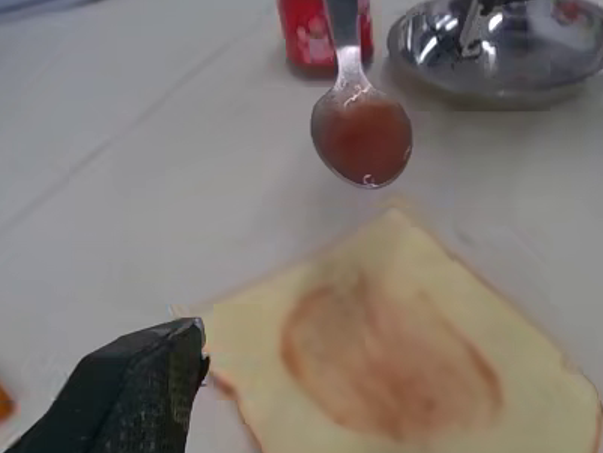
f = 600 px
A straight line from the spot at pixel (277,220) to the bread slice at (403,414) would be 131 mm long.
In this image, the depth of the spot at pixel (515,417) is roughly 186 mm.
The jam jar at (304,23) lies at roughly 373 mm from the camera.
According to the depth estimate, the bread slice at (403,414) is 195 mm from the camera.
